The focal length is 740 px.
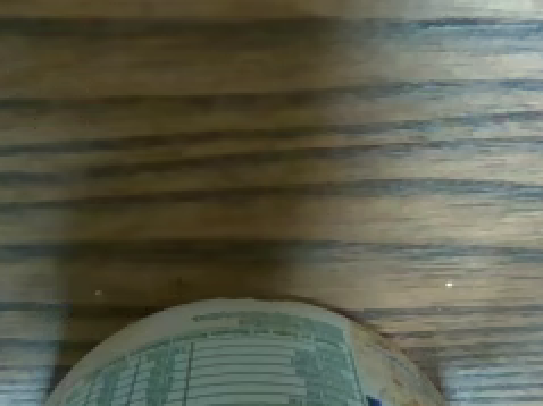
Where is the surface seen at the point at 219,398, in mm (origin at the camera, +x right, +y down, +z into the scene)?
(-6, 21, 78)

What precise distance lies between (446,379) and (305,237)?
33 mm

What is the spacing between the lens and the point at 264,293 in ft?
0.354

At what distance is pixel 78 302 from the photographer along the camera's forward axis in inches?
4.23

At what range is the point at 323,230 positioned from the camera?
10.5cm

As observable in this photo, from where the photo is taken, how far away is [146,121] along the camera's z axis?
0.099m

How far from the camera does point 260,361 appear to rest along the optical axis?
85mm

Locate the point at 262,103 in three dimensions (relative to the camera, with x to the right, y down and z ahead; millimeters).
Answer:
(-1, -13, 99)

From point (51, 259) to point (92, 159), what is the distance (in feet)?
0.054

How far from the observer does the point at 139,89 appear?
0.322ft

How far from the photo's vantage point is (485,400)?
0.378 feet

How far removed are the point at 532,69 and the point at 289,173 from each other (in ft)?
0.115

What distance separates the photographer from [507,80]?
0.100 metres

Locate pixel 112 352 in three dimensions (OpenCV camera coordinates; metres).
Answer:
(-0.022, 0.020, 0.098)

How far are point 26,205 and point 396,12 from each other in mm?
56

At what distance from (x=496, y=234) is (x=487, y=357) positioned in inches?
0.80

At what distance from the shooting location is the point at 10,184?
10.1 centimetres

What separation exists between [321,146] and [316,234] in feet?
0.042
